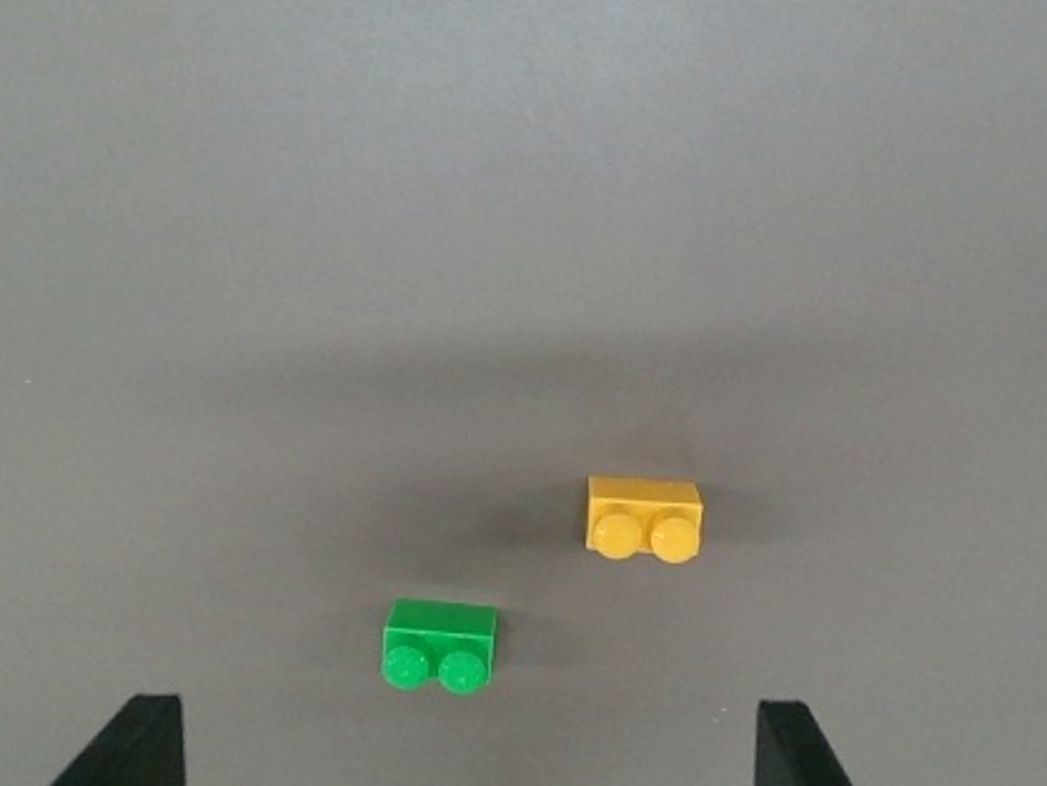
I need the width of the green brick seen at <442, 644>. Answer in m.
0.06 m or so.

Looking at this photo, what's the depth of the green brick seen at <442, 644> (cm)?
55 cm.

